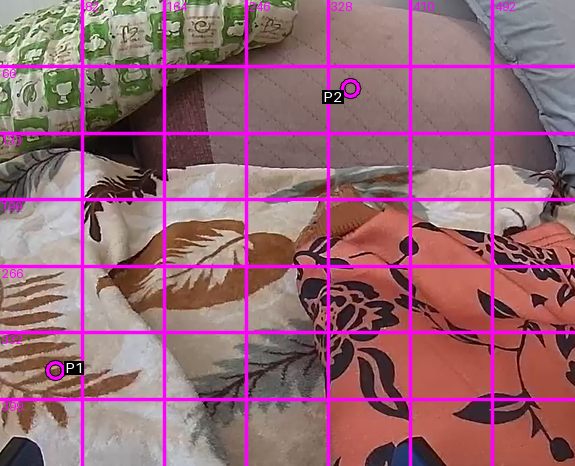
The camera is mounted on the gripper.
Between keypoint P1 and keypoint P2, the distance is 42.7 centimeters.
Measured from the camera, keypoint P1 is 21.0 centimeters away.
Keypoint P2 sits 47.3 centimeters from the camera.
